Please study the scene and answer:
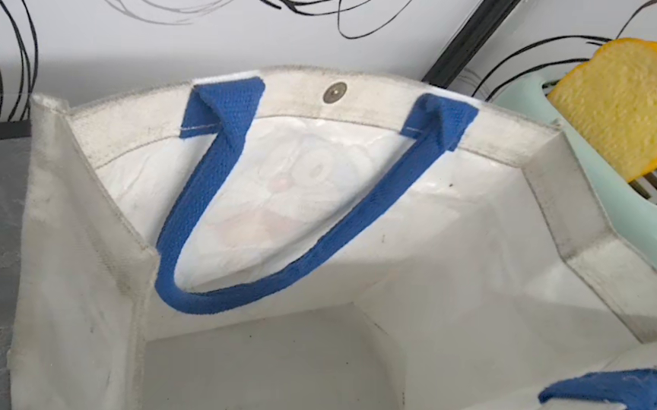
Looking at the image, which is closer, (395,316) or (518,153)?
(518,153)

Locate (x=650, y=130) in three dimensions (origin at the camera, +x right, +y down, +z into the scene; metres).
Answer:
(0.276, -0.060, 0.538)

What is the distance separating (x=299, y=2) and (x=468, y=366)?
39.4 cm

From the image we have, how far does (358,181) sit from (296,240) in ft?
0.210

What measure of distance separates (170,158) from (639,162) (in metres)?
0.473

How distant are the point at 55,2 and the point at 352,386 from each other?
0.404 m

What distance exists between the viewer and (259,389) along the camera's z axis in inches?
15.79

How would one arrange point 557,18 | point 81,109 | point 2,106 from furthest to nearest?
point 557,18 → point 2,106 → point 81,109

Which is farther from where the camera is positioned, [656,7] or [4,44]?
[656,7]

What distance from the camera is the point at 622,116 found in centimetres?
54.7

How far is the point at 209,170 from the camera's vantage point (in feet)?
0.772

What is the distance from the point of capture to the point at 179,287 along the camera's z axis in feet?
1.057

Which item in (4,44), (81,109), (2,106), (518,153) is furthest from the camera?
(2,106)

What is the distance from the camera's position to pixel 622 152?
552 millimetres

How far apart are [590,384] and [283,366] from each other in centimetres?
23.5

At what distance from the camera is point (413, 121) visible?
1.045 feet

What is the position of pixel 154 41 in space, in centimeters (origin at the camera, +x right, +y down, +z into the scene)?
(-18.0, -15.6, 50.0)

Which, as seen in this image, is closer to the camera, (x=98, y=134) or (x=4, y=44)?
(x=98, y=134)

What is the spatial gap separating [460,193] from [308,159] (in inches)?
4.42

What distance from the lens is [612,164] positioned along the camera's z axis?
1.836 ft

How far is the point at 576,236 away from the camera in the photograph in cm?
32.5

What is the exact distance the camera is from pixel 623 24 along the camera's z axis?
713 millimetres

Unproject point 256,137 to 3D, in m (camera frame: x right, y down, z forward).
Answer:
(-0.040, -0.033, 0.270)
